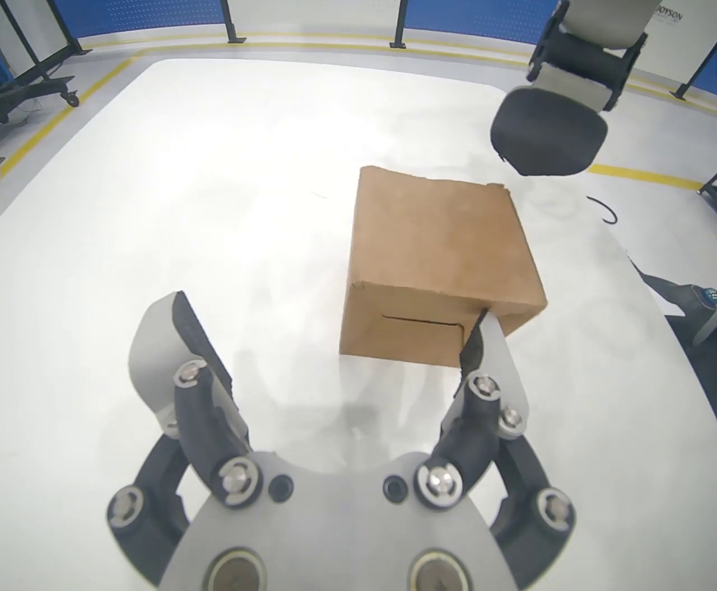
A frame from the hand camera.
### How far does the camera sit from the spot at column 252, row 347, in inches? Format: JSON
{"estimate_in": 6.7}

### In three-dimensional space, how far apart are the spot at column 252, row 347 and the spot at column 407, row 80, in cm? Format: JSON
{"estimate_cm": 48.7}

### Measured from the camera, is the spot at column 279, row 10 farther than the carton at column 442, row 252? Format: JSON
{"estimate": true}

